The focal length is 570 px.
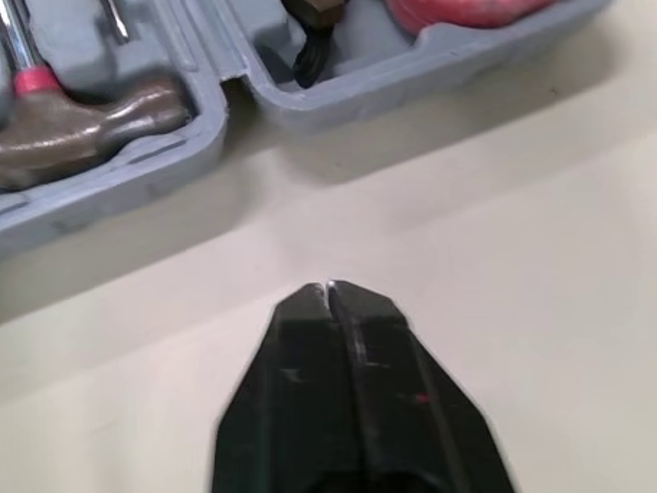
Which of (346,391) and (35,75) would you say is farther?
(35,75)

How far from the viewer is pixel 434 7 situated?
161 millimetres

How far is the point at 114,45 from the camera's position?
0.156 m

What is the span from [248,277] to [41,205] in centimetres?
5.5

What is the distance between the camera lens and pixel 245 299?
5.79 inches

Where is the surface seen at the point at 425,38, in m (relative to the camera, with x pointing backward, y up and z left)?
(-0.158, 0.057, -0.026)

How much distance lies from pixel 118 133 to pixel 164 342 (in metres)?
0.057

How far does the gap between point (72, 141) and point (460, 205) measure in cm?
10.6

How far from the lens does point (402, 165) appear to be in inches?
6.41

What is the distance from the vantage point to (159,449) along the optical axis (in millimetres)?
133

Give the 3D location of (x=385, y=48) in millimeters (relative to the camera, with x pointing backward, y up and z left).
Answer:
(-170, 59, -17)

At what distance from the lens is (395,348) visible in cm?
7.3

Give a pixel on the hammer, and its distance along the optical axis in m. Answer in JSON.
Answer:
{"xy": [35, 137], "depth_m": 0.141}

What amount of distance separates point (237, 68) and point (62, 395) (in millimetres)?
96

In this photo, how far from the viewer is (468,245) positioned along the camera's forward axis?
0.157 meters

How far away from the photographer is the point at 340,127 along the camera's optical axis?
16.4 cm

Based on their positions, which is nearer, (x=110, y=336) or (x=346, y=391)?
(x=346, y=391)

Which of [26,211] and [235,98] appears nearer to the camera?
[26,211]
